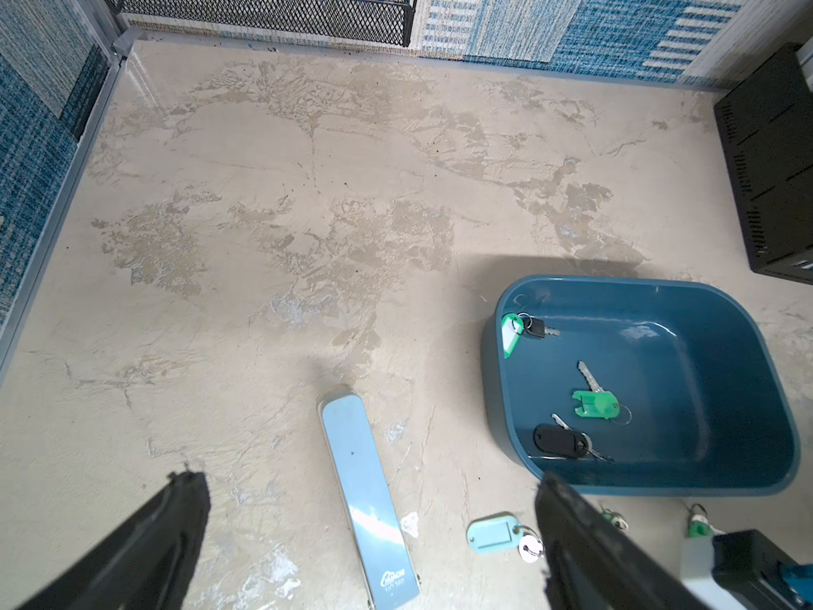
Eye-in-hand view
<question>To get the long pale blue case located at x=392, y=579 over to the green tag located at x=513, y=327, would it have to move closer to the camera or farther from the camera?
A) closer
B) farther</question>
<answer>B</answer>
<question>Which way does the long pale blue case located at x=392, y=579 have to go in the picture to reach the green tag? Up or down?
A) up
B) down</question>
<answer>A</answer>
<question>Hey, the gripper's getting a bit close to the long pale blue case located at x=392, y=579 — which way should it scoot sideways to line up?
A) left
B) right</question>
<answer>B</answer>
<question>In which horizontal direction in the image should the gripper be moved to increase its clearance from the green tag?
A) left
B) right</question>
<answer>A</answer>
